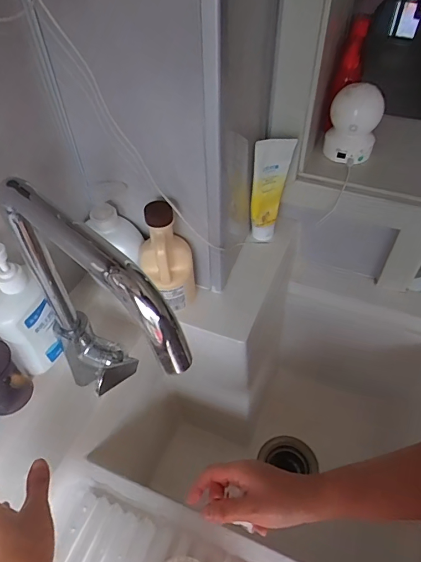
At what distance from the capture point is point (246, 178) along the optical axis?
607 mm

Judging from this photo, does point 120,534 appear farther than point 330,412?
No

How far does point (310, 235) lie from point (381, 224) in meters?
0.12

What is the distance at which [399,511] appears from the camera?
394mm

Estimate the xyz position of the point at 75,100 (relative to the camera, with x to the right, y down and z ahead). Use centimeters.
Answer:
(-14.8, -19.7, 43.8)

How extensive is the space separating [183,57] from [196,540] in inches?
19.90

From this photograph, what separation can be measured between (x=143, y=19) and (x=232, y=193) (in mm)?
305

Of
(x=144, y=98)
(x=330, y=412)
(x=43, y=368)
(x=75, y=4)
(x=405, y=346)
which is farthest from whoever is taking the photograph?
(x=330, y=412)

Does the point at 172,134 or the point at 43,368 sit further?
the point at 43,368

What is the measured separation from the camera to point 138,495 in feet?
1.60

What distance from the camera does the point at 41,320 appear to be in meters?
0.48

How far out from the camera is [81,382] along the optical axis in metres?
0.56

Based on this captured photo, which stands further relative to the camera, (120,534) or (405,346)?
(405,346)

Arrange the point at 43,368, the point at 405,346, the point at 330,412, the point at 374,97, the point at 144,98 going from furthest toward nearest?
the point at 330,412, the point at 405,346, the point at 374,97, the point at 43,368, the point at 144,98

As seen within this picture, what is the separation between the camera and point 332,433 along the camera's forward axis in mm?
767

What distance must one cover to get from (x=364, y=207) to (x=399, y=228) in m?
0.07

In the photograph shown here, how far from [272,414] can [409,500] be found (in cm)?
40.7

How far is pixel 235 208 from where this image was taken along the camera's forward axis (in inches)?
25.66

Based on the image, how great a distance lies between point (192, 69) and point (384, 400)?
26.34 inches

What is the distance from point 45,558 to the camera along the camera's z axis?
1.067ft

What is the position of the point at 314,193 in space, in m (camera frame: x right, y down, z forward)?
(0.172, -0.145, 0.664)

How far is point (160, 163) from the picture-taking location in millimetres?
467

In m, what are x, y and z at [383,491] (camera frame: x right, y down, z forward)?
(0.170, 0.206, 0.393)
